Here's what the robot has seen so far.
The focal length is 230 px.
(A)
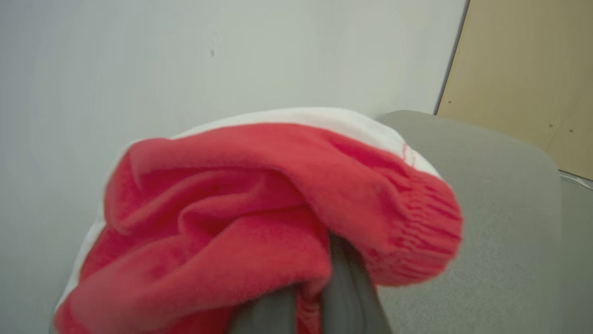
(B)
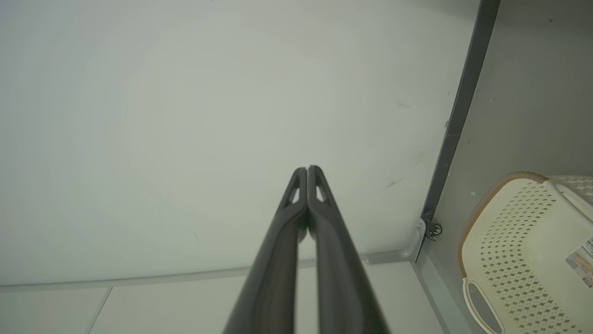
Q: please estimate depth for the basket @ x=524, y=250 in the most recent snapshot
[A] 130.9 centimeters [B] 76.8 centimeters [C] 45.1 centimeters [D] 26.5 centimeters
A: [C] 45.1 centimeters
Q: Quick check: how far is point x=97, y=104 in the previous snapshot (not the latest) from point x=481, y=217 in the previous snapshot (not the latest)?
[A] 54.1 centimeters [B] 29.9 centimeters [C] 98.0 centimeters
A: [A] 54.1 centimeters
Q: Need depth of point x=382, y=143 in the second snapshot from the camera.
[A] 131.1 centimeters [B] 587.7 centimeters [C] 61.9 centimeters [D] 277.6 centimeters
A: [C] 61.9 centimeters
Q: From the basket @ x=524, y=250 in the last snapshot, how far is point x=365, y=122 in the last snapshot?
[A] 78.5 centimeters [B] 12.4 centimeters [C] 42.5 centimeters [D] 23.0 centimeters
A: [C] 42.5 centimeters
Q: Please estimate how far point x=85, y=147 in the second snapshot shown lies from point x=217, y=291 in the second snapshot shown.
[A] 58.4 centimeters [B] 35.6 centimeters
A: [A] 58.4 centimeters
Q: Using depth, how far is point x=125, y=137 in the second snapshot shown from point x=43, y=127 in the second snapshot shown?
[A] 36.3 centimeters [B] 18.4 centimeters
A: [B] 18.4 centimeters
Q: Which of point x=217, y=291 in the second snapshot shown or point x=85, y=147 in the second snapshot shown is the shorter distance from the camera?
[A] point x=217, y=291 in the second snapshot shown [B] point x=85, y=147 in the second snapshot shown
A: [B] point x=85, y=147 in the second snapshot shown
